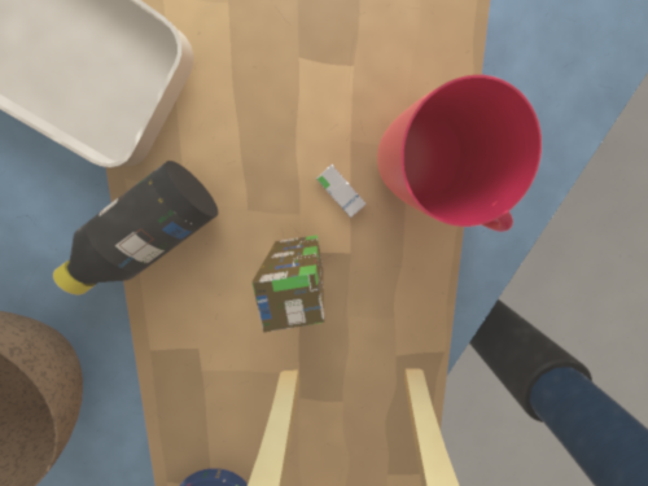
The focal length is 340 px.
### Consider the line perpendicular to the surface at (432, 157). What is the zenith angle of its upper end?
0 degrees.

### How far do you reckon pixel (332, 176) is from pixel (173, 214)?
14.2cm.

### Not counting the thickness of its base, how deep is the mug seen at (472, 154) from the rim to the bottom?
12.1cm.

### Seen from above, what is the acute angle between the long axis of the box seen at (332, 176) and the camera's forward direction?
40 degrees.

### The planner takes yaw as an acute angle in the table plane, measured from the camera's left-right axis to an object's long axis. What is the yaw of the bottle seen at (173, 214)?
36 degrees.

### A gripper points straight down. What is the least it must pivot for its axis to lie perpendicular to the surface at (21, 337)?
77 degrees.

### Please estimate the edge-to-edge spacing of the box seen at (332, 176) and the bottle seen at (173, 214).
9.6cm.

